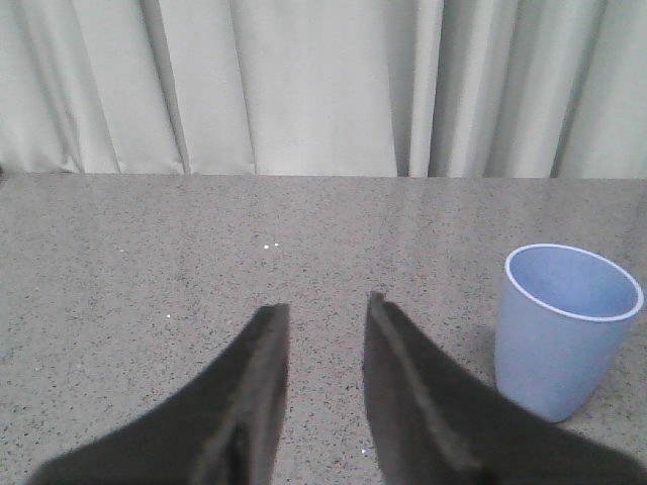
- Work out whether the surface at <428, 105> or the surface at <524, 447> is the more distant one.
- the surface at <428, 105>
- the depth at the surface at <9, 27>? A rough figure will do.
- 23 in
- Which would the camera see as farther away: the surface at <625, 120> or the surface at <287, 361>?
- the surface at <625, 120>
- Which lies at the greater depth: the surface at <66, 34> or the surface at <454, 169>?
- the surface at <454, 169>
- Let me check the distance from the surface at <428, 105> to the surface at <454, 169>. A rough figure will do.
- 4 in
- The surface at <287, 361> from the surface at <66, 34>, distance? A rough figure will do.
- 24 in
